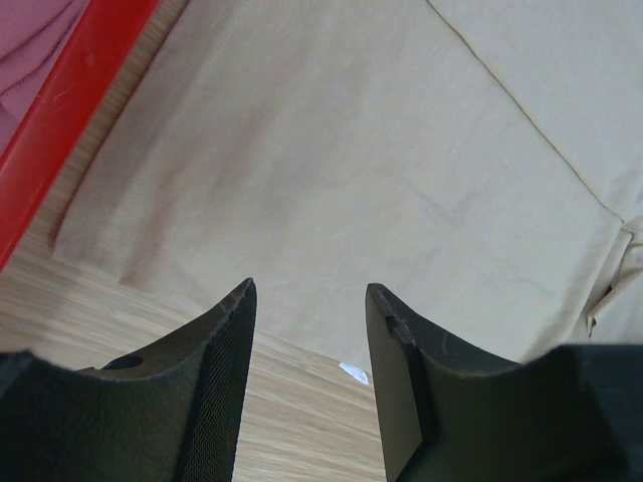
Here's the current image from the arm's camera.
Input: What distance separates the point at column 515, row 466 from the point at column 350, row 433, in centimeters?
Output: 28.2 cm
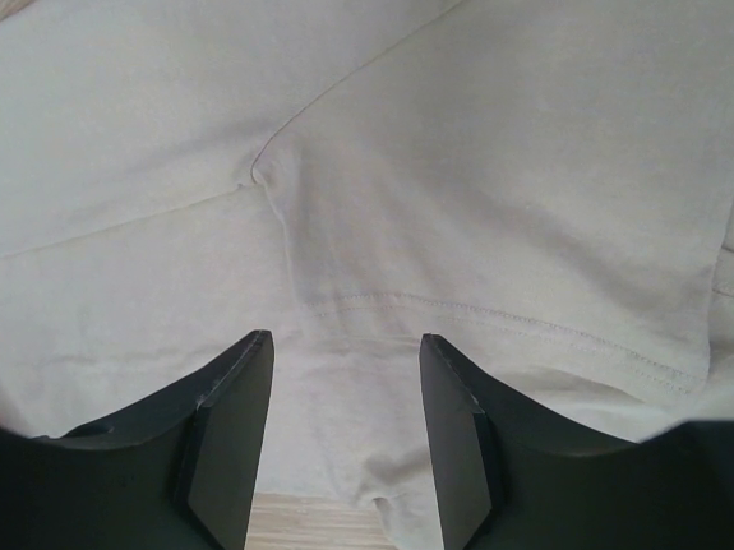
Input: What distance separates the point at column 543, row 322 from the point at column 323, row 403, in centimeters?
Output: 14.2 cm
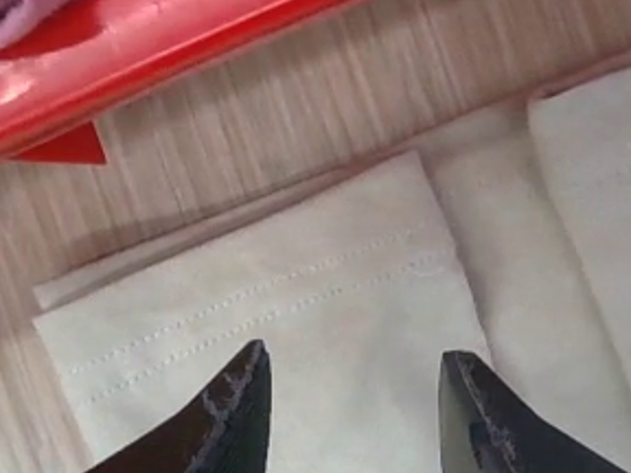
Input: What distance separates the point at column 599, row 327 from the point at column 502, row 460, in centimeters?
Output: 9.8 cm
